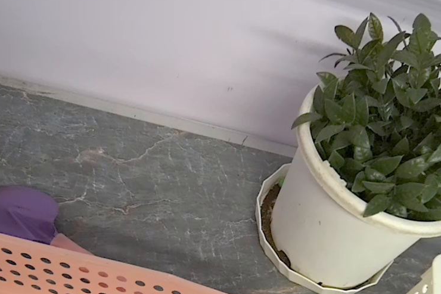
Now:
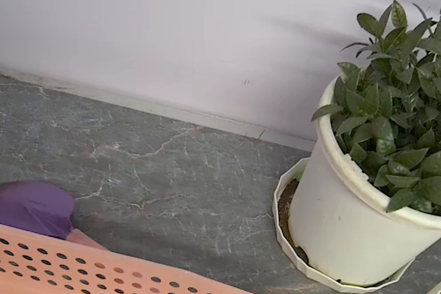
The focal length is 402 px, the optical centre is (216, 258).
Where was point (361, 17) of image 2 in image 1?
[338, 29]
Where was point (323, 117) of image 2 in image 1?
[303, 125]
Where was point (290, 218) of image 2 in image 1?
[272, 222]
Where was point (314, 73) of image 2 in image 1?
[296, 81]
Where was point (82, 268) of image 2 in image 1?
[66, 272]
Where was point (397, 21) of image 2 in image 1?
[374, 33]
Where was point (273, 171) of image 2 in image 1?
[256, 176]
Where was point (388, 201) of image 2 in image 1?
[365, 206]
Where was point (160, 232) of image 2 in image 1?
[144, 236]
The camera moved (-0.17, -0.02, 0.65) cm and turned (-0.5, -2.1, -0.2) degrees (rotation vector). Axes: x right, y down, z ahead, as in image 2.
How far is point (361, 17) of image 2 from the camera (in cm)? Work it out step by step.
Same point in image 1: (338, 29)
Lens distortion: small, but non-square pixels can throw off triangulation
Depth by eye ≈ 31.8 cm
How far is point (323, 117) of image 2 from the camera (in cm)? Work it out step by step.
Same point in image 1: (303, 125)
Lens distortion: small, but non-square pixels can throw off triangulation
Depth by eye ≈ 32.2 cm
